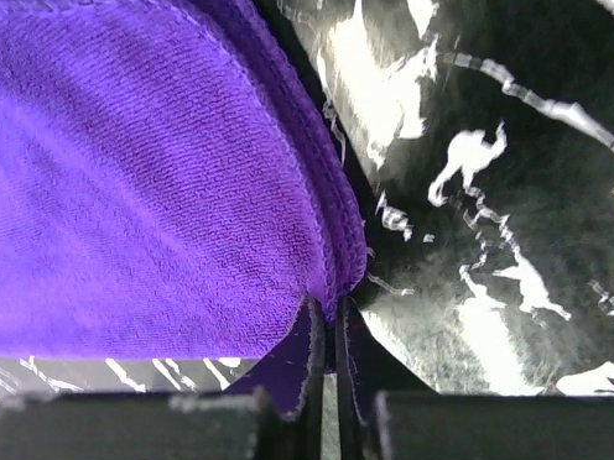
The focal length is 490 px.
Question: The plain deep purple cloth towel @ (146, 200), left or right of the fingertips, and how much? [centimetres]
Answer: Left: 5.5 cm

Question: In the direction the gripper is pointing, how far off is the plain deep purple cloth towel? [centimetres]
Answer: About 2.1 cm

